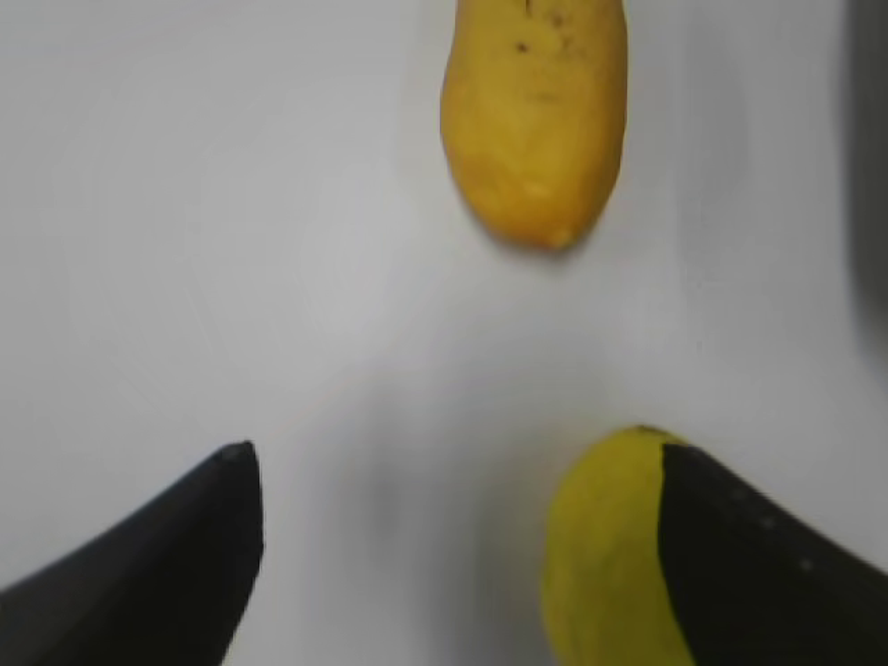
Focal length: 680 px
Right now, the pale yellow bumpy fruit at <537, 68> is 13.3 centimetres from the gripper tips.
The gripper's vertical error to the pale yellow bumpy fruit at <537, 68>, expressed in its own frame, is 6.7 centimetres up.
